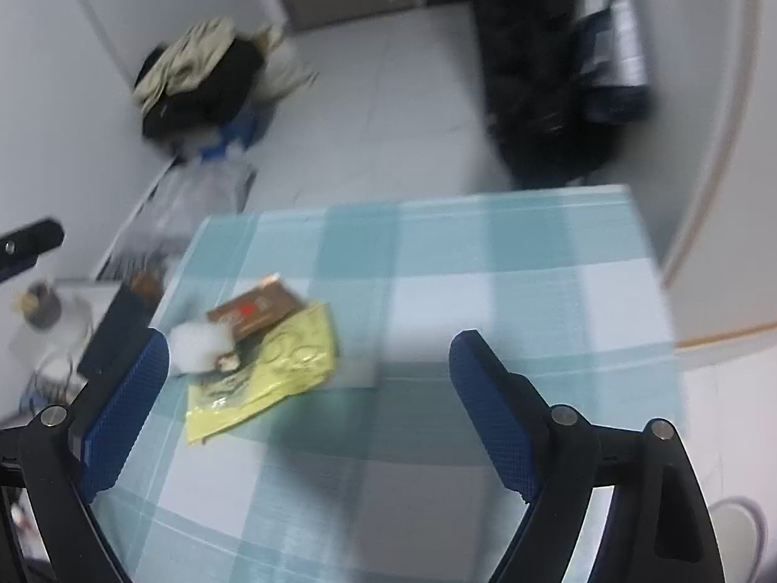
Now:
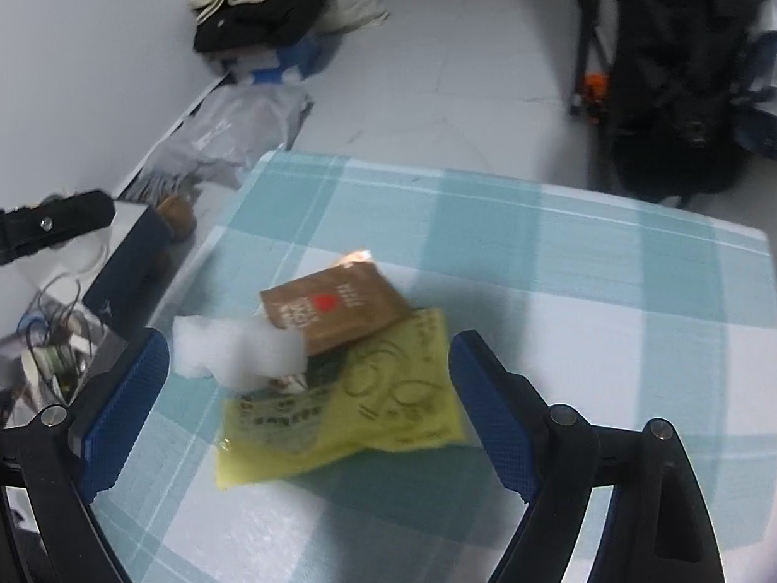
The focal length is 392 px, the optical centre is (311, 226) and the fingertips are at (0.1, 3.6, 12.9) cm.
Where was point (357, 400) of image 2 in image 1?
[270, 365]
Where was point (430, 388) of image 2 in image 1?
[316, 349]
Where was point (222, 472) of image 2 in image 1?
[189, 431]
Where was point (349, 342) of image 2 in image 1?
[261, 330]
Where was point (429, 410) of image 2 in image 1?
[317, 363]
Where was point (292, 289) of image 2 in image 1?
[226, 306]
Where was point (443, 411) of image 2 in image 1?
[325, 361]
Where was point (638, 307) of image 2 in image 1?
[487, 271]
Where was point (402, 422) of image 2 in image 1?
[300, 374]
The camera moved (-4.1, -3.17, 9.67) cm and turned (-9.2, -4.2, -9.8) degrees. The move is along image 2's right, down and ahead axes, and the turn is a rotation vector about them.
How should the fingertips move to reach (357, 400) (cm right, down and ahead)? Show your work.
Same point in image 1: (270, 365)
Lens distortion: small
Without the rotation = (270, 365) rotated by (9.2, 4.2, 9.8) degrees = (283, 291)
Disparity in y = 291 − 400 = -109 px
Pixels from centre = 291 − 226 = 65 px
Depth = (focal length × move down − pixels from centre × move ahead) ÷ disparity = (392 × (-3.17) − 65 × 9.67) ÷ (-109) = (-1242.64 − 628.55) ÷ (-109) = -1871.19 ÷ (-109) = 17.2 cm
Right of the camera ≈ 2.2 cm
Down from the camera ≈ 8.3 cm
From the fingertips = (right, down, depth) − fingertips = (2.2, 8.3, 17.2) − (0.1, 3.6, 12.9) = (2.1, 4.7, 4.3) cm
Is that point where the fingertips would close? no
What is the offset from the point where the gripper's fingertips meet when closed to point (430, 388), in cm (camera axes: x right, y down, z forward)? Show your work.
Same point in image 1: (316, 349)
Lens distortion: too large to triangulate
Depth ≈ 15.8 cm
Right of the camera ≈ 5.3 cm
Down from the camera ≈ 7.2 cm
From the fingertips = (right, down, depth) − fingertips = (5.3, 7.2, 15.8) − (0.1, 3.6, 12.9) = (5.2, 3.6, 2.9) cm
Is that point where the fingertips would close? no
